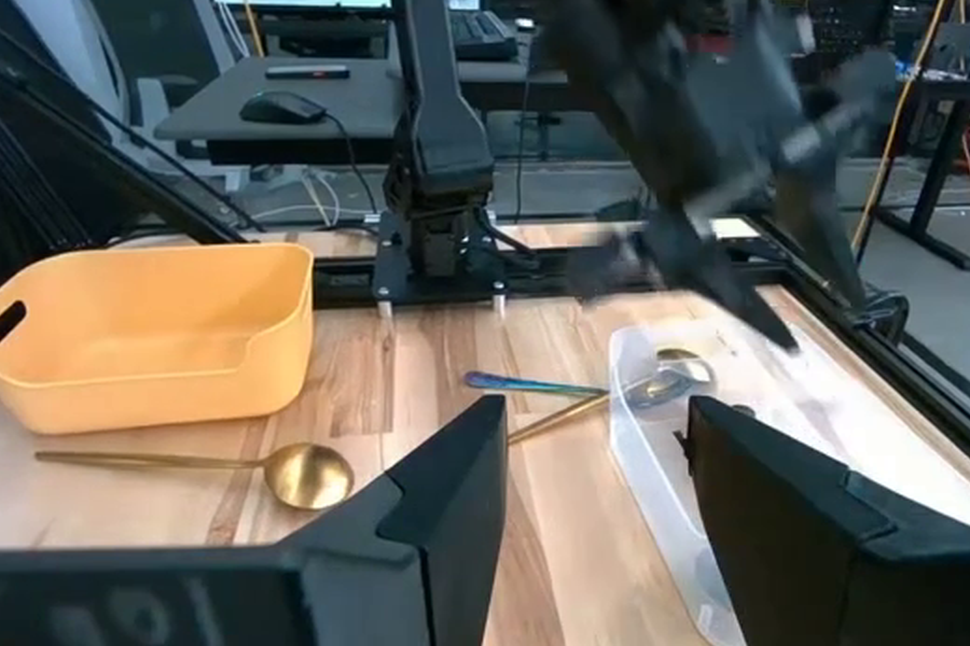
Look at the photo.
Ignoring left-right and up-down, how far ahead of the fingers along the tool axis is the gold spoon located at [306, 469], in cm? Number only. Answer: 22.6
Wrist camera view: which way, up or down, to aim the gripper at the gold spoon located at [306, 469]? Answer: down
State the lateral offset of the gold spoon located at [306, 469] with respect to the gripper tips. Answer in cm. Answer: left: 16.4
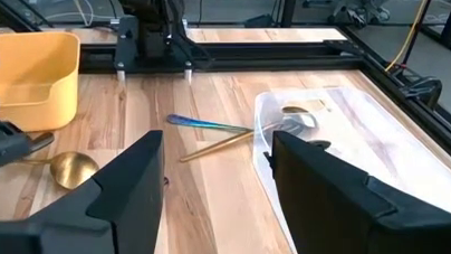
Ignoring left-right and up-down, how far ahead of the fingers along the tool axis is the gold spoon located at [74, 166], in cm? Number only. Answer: 23.9
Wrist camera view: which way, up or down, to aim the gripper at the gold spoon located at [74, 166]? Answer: down
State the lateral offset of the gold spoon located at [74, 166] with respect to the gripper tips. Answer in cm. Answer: left: 13.5
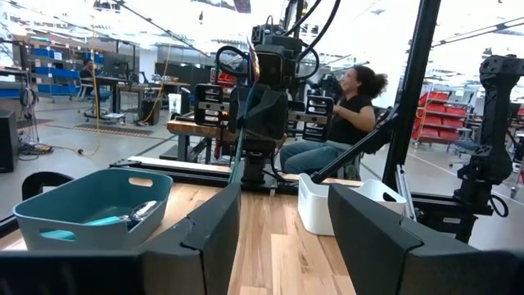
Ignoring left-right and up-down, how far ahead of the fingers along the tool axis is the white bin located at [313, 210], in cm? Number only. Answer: 33.2
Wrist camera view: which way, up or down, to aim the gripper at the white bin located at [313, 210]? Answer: down
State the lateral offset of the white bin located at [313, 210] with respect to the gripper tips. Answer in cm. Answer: right: 8.3
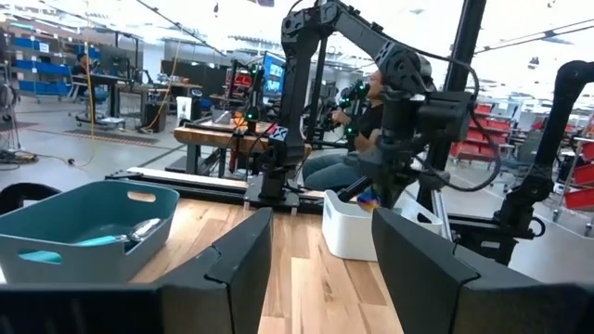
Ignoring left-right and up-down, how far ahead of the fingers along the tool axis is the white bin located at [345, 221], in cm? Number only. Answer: 33.4
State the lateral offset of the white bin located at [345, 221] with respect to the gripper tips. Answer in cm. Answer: right: 6.5
